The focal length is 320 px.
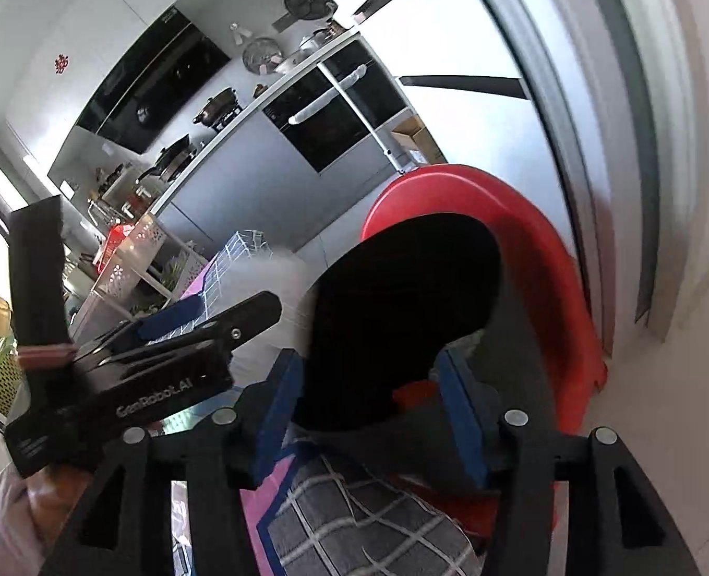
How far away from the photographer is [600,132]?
21.4cm

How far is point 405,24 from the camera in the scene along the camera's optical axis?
0.589 meters

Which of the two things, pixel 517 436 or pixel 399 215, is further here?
pixel 399 215

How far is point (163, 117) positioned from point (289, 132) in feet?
3.167

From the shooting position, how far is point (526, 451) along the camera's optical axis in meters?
0.062

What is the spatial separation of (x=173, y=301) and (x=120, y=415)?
1.175m

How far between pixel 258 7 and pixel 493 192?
209.2cm

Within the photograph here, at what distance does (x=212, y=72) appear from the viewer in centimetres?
150.9

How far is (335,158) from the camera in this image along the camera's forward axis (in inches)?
61.27

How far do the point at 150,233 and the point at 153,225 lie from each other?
0.058 m

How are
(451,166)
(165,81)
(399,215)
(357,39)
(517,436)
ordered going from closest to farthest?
(517,436), (451,166), (399,215), (357,39), (165,81)

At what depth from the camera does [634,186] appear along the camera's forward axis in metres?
0.262

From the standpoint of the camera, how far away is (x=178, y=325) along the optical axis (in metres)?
0.211

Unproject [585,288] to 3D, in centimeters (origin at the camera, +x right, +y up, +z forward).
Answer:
(37.4, -0.5, 42.3)

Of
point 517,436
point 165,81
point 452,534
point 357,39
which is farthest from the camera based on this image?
point 165,81

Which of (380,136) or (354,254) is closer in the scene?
(354,254)

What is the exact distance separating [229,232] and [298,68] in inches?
36.47

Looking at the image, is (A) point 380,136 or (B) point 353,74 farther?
(A) point 380,136

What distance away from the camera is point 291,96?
133.2 cm

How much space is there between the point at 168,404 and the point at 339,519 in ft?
0.449

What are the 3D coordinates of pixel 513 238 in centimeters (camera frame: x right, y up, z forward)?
(16.1, 4.9, 29.6)

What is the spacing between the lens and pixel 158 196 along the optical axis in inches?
71.71

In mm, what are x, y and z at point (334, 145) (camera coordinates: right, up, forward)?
(-106, 722, 1517)
